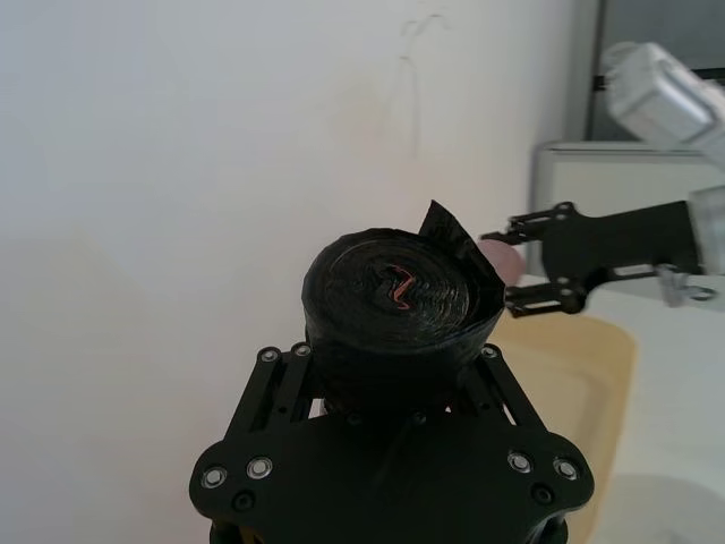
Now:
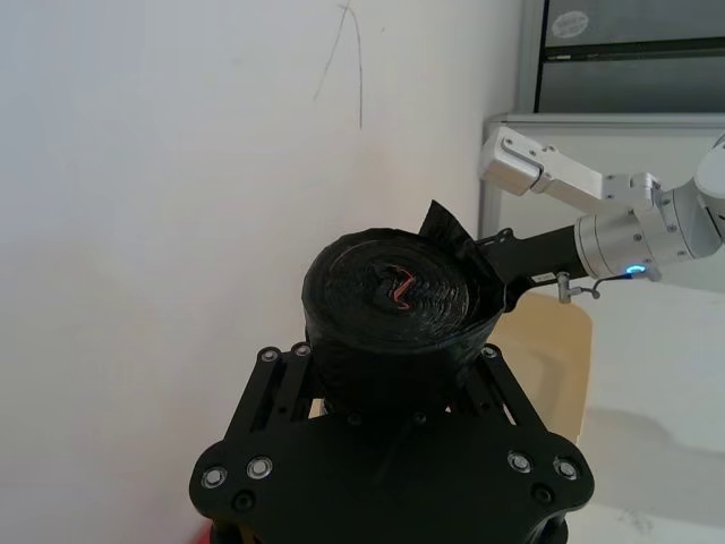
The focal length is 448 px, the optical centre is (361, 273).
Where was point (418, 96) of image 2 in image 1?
[468, 131]
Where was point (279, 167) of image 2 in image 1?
[344, 200]
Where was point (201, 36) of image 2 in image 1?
[286, 96]
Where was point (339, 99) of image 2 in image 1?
[396, 138]
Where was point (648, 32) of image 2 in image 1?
[705, 59]
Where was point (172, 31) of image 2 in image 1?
[265, 93]
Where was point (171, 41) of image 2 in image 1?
[264, 101]
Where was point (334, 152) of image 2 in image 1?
[391, 185]
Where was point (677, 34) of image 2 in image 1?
out of view
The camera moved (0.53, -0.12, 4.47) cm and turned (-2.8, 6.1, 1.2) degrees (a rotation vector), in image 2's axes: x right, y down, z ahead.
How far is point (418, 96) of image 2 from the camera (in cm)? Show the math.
Same point in image 1: (468, 131)
Lens distortion: small
Corrected for the turn = (468, 131) rotated by (2.8, -6.1, -1.2) degrees = (417, 108)
Disparity in y = 108 - 96 = 12 px
Pixels from centre = 108 - 273 = -165 px
Depth = (focal length * move down - pixels from centre * move ahead) / disparity = (448 * (-0.12) - (-165) * 4.47) / 12 = (-53.76 - (-737.55)) / 12 = 683.79 / 12 = 57.0 cm
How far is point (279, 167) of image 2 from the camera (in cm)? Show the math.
Same point in image 1: (344, 200)
Lens distortion: small
Corrected for the turn = (344, 200) rotated by (2.8, -6.1, -1.2) degrees = (294, 177)
Disparity in x = 294 - 279 = 15 px
Pixels from centre = 294 - 361 = -67 px
Depth = (focal length * move right - pixels from centre * move ahead) / disparity = (448 * 0.53 - (-67) * 4.47) / 15 = (237.44 - (-299.49)) / 15 = 536.93 / 15 = 35.8 cm
